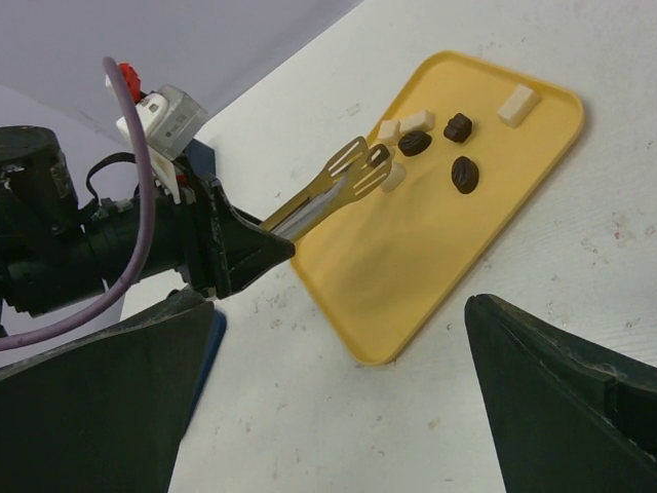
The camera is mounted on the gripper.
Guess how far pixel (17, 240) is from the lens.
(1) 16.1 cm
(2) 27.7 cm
(2) 27.7 cm
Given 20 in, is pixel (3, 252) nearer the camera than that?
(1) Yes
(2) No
(1) Yes
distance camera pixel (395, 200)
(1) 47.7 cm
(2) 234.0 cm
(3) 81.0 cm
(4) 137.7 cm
(1) 47.7 cm
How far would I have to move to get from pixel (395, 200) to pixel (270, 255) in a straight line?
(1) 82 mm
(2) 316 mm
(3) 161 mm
(3) 161 mm
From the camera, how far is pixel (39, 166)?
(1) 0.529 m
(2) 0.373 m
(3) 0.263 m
(3) 0.263 m
